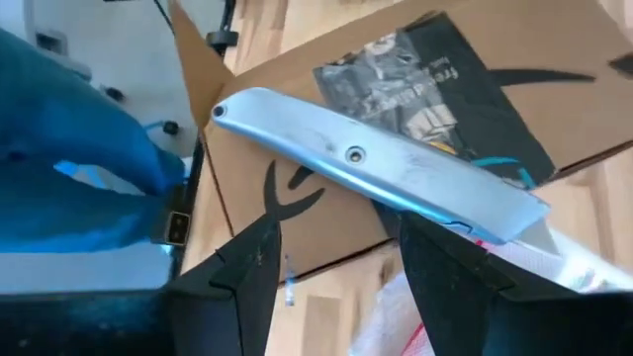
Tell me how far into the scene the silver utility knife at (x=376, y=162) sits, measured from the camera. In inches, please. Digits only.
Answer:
5.8
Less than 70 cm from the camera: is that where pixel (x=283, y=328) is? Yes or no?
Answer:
Yes.
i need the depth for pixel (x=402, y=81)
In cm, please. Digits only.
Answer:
18.1
